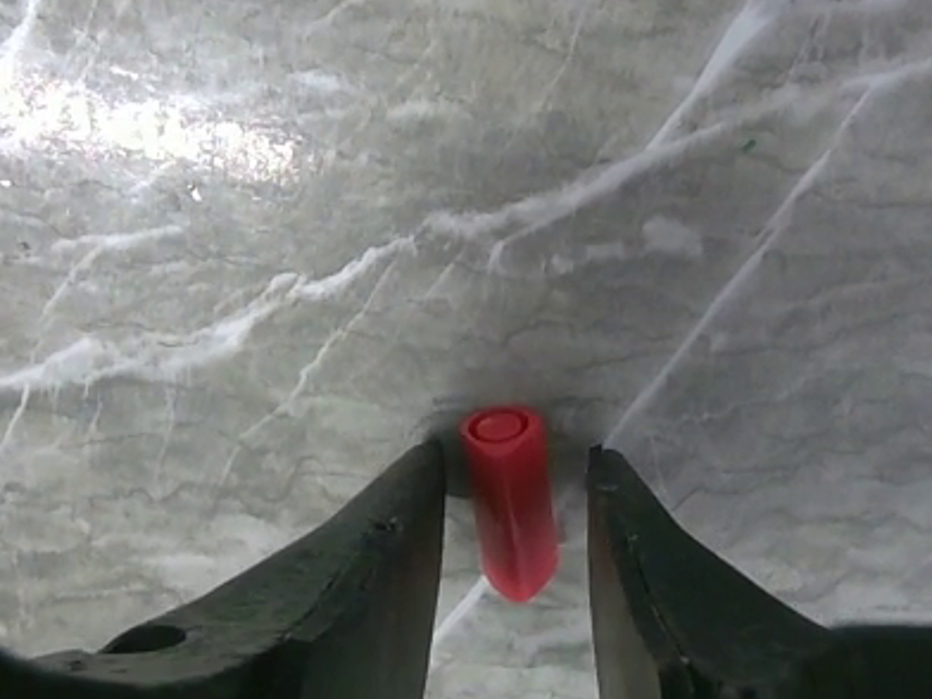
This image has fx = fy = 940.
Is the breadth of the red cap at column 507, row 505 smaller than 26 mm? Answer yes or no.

yes

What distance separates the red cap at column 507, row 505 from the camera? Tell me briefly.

The red cap at column 507, row 505 lies at roughly 146 mm from the camera.

